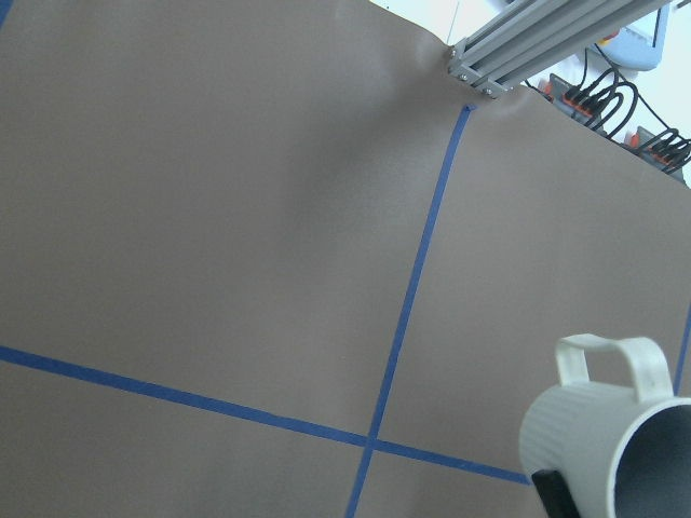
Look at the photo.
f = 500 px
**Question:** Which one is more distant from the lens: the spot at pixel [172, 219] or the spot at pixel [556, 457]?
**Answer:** The spot at pixel [172, 219].

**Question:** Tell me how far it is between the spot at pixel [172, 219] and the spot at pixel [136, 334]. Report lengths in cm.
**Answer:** 9.6 centimeters.

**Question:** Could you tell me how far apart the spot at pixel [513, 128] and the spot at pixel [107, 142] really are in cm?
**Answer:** 40.3 centimeters.

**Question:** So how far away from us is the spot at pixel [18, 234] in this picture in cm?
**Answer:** 37.2 centimeters.

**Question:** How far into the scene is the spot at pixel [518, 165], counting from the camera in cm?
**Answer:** 54.8 centimeters.

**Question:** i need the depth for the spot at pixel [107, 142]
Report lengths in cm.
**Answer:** 39.7 centimeters.

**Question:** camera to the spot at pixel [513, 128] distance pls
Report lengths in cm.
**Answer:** 54.7 centimeters.

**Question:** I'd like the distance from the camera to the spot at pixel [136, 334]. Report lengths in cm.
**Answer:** 39.9 centimeters.

